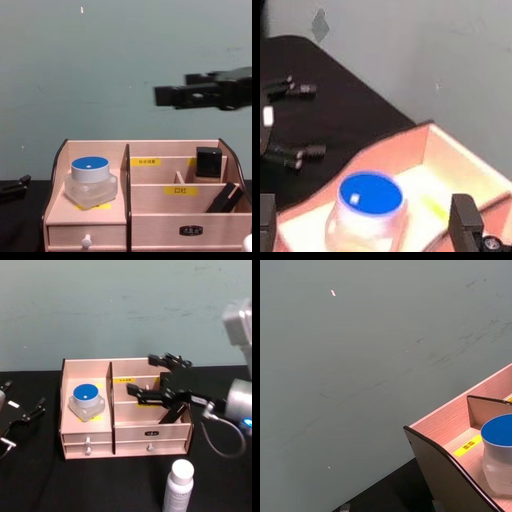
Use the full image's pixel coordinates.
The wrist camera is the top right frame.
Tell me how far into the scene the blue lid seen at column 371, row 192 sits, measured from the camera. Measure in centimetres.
Around 35.0 cm
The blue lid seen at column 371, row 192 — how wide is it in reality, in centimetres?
Around 5.0 cm
